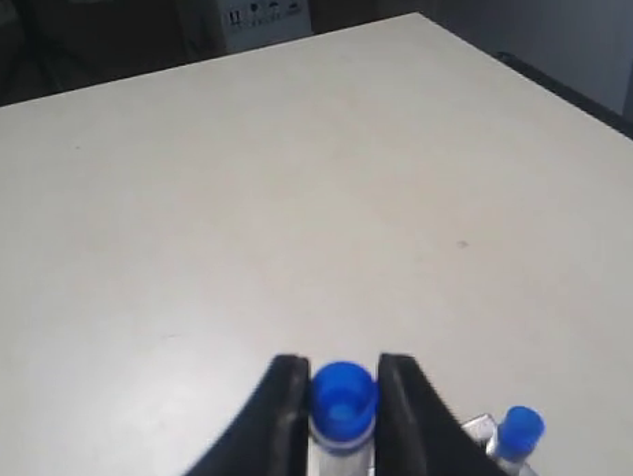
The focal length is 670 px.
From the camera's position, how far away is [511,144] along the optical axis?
568 mm

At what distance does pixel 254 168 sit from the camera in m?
0.570

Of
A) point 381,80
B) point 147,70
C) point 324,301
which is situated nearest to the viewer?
point 324,301

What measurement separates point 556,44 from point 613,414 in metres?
0.904

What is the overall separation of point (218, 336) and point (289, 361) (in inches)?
12.31

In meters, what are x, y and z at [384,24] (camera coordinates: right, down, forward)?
(0.082, -0.260, 0.813)

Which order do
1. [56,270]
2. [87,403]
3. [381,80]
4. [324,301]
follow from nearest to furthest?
[87,403]
[324,301]
[56,270]
[381,80]

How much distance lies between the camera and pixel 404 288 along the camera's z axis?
1.431 feet

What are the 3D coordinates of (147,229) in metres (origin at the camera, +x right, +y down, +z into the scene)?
(-0.126, -0.006, 0.512)

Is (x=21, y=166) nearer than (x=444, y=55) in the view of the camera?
Yes

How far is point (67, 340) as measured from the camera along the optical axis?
1.398ft

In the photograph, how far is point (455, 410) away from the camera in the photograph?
35.9cm

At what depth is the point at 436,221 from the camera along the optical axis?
491mm

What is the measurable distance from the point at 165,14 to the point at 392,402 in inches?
71.83

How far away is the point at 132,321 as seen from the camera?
43.4cm

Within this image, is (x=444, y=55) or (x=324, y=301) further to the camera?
(x=444, y=55)

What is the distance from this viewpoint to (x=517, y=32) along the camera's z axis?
1214 millimetres

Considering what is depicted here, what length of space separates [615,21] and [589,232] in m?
0.631

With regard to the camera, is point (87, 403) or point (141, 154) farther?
point (141, 154)

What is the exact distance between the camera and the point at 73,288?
1.529ft

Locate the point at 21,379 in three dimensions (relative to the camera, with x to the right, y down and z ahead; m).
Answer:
(-0.171, 0.082, 0.405)

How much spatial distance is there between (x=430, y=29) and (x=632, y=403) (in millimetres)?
551

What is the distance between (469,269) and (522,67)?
84.7 cm
